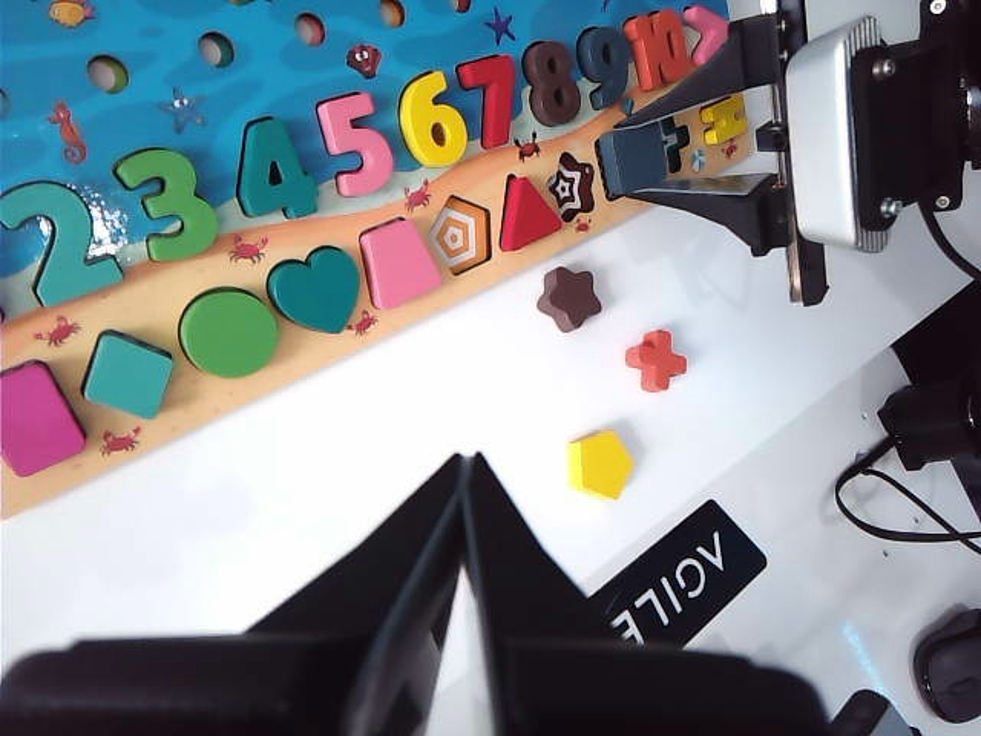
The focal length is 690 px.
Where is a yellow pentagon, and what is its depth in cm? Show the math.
Pixel: (600, 462)
Endpoints: (598, 431), (602, 497)
Apparent span = √((602 - 598)² + (497 - 431)²) = 66 px
Real span ≈ 3.1 cm
Depth = focal length × real span / apparent span = 690 × 3.1 / 66 = 32.4 cm
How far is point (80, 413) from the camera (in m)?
0.231
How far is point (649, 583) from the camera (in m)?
0.396
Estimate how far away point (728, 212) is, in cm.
32.3
